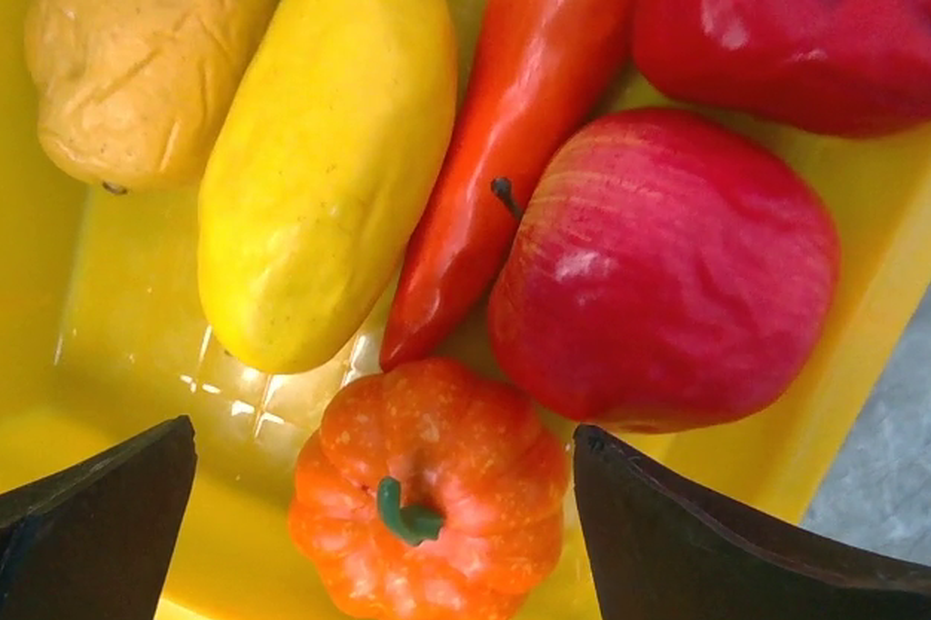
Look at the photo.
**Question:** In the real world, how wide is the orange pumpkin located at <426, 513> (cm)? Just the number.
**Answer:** 7.7

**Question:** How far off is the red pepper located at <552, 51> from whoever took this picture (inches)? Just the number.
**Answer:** 6.2

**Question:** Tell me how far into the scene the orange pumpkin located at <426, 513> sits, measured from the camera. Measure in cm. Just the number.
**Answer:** 16.3

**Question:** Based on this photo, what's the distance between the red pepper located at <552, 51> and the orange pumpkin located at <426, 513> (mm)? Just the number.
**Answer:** 119

